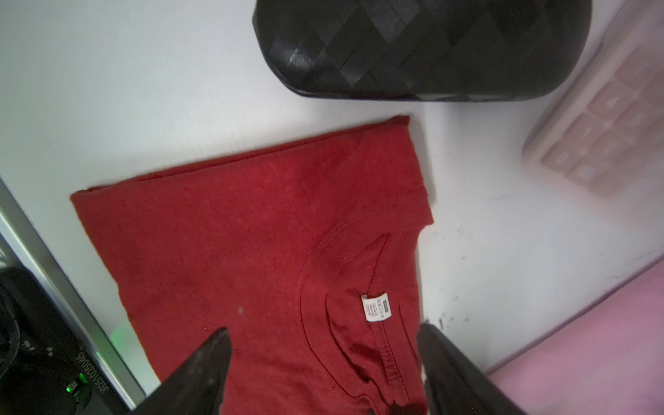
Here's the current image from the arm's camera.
To aim directly at the pink calculator, the end effector must shift, in its own camera frame, up.
Counting only the direction the gripper points, the sticker is ahead of the jaw tips by 6.7 cm.
In this image, the depth of the pink calculator is roughly 14.6 cm.
The left/right gap between the gripper fingers and the pink calculator measures 16.8 cm right.
